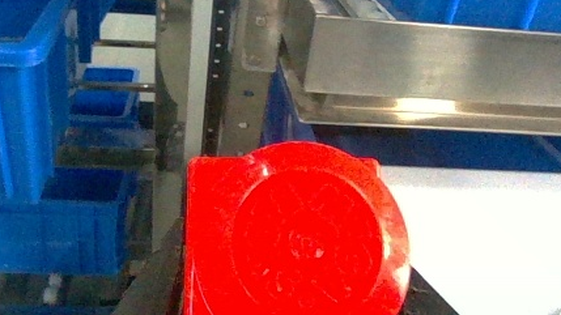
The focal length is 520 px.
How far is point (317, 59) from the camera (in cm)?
44.2
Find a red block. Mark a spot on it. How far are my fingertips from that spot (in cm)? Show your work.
Where the fingertips would meet: at (269, 233), depth ≈ 10.1 cm
Red block: at (297, 243), depth ≈ 6.9 cm
Forward = object depth − fingertip depth = 6.9 − 10.1 = -3.2 cm
Right of the fingertips ≈ 0.1 cm
Down from the fingertips ≈ -0.6 cm
Distance = √(forward² + right² + down²) = √((-3.2)² + 0.1² + (-0.6)²) = 3.3 cm
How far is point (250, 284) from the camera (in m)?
0.069
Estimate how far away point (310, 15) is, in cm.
44.6
